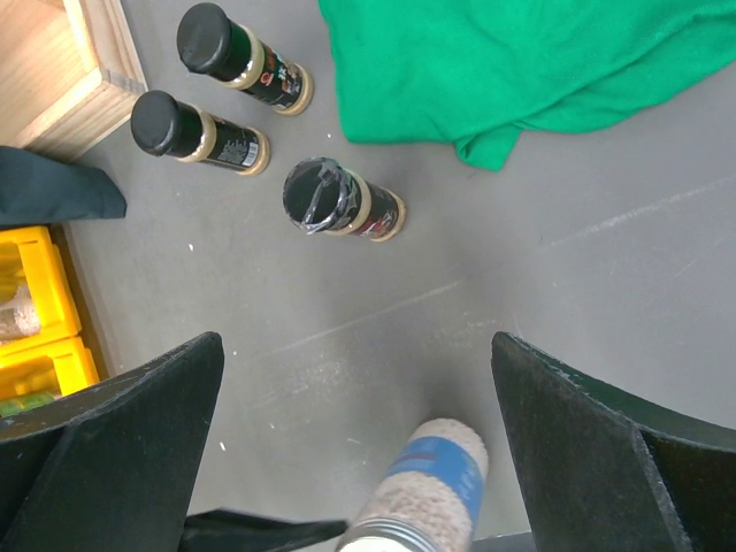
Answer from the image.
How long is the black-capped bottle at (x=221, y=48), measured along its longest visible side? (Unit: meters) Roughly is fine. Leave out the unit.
0.11
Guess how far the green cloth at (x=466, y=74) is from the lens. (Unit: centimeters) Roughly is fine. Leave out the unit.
29
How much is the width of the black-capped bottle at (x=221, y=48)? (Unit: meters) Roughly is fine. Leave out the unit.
0.04
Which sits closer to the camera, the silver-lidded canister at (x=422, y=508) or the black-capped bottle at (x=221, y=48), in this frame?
silver-lidded canister
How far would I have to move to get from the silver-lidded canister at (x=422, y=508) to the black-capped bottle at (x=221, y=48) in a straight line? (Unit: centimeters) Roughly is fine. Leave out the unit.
28
